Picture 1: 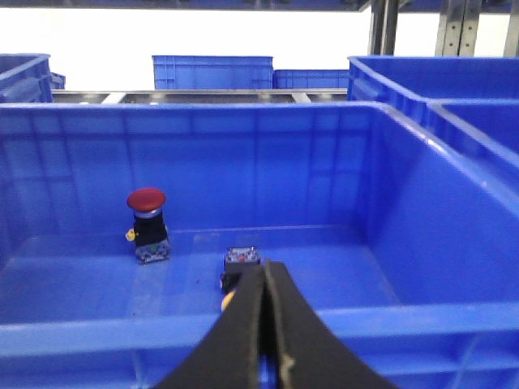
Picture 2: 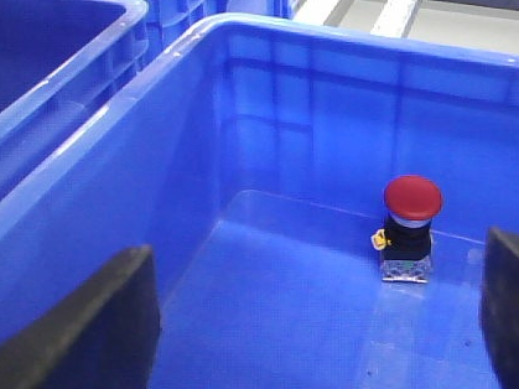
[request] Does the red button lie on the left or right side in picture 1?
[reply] left
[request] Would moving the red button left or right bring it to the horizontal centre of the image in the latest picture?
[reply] left
